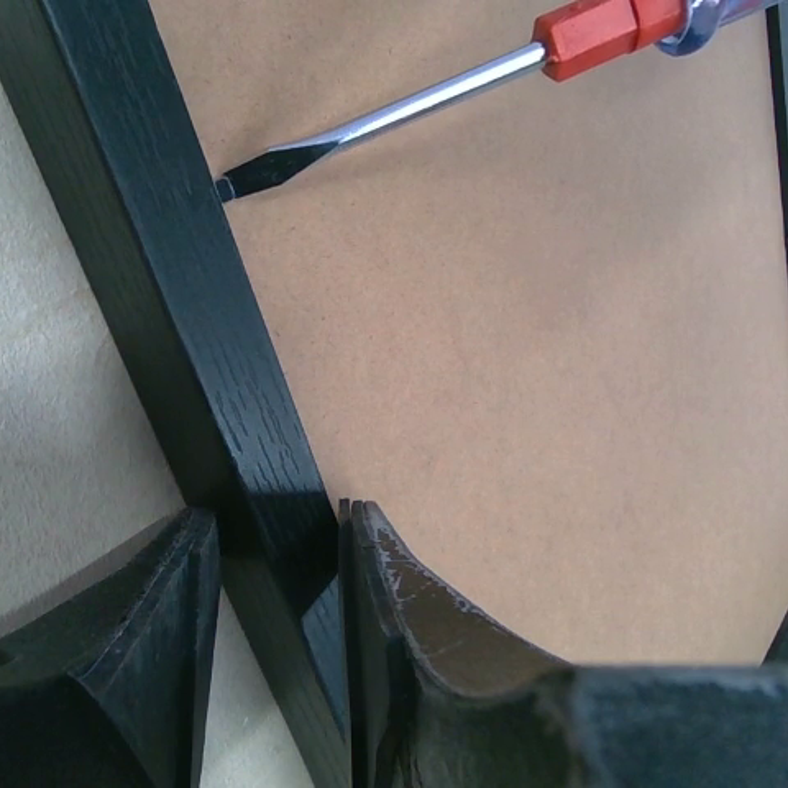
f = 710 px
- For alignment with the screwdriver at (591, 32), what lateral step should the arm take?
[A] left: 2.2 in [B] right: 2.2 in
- [B] right: 2.2 in
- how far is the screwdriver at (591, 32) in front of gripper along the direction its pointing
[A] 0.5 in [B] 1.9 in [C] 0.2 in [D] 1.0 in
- [B] 1.9 in
